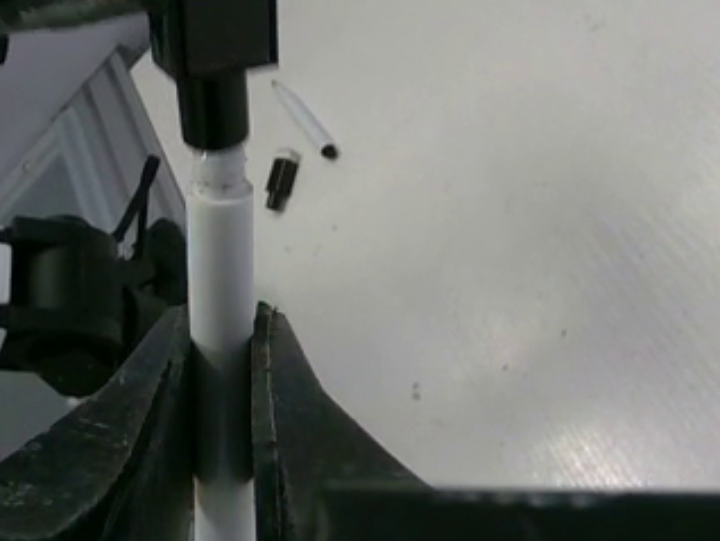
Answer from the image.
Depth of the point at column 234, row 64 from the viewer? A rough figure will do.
0.10 m.

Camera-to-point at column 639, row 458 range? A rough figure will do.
0.41 m.

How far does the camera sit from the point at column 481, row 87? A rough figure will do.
0.51 m.

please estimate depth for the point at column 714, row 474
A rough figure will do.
0.39 m.

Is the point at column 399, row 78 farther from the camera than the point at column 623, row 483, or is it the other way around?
The point at column 399, row 78.

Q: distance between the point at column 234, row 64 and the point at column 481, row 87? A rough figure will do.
0.42 m.

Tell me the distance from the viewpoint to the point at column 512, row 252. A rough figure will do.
0.47 m.

